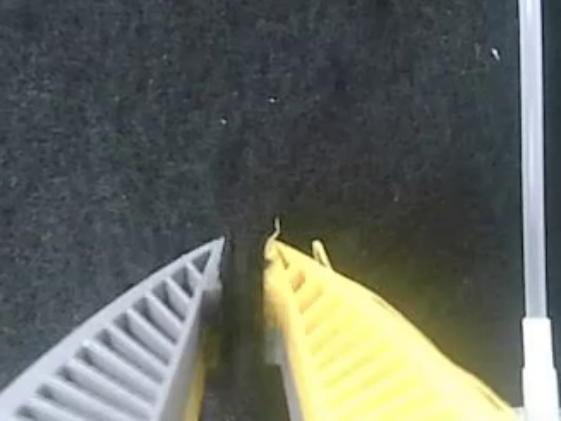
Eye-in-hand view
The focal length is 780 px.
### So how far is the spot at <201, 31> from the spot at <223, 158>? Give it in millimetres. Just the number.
24

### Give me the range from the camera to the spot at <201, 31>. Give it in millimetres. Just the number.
141

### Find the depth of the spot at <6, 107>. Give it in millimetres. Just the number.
145

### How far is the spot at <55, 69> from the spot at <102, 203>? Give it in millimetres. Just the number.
26

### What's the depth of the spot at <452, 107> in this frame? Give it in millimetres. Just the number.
135

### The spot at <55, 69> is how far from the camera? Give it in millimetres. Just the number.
144

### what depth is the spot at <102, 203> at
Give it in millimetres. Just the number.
143

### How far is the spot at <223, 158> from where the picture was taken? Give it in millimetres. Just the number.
140

